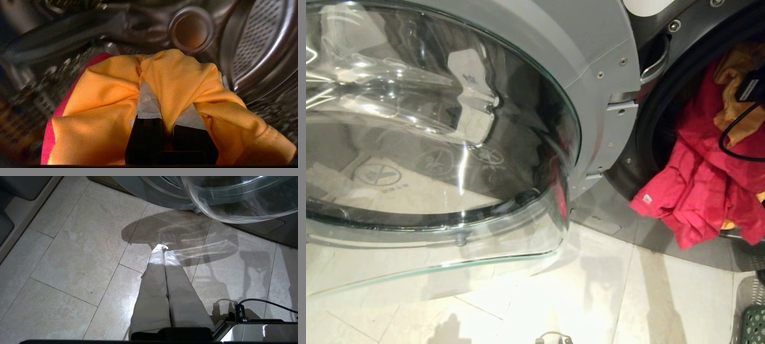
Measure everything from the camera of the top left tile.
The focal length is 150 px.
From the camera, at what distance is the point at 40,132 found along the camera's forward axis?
22.9 cm

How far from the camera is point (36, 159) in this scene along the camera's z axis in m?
0.210

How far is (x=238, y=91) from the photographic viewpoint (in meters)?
0.441

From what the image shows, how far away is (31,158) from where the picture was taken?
204mm
